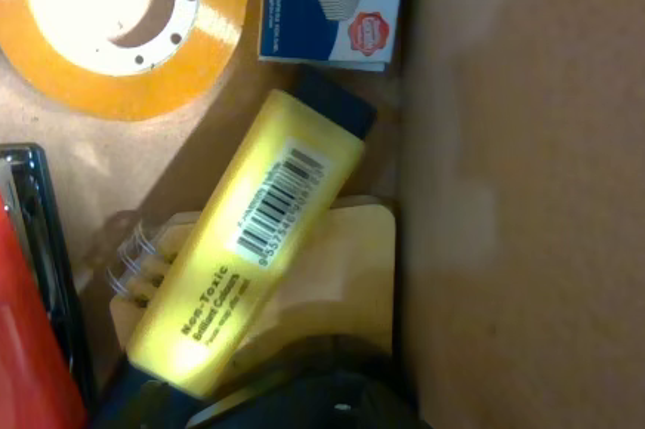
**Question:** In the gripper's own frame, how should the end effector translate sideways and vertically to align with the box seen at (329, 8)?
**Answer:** 0.6 inches to the right; 2.8 inches up.

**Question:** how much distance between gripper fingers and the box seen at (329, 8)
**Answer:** 3.4 inches.

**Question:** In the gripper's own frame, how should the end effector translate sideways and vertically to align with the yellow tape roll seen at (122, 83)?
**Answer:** 1.2 inches to the left; 2.2 inches up.

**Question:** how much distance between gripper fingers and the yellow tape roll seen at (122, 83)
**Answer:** 3.0 inches.

